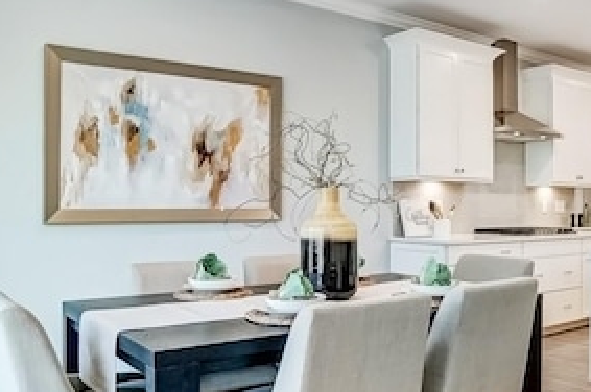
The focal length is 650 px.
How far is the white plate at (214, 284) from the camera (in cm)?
282.4
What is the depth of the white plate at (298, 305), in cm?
228.7
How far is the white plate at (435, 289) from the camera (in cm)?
269.3
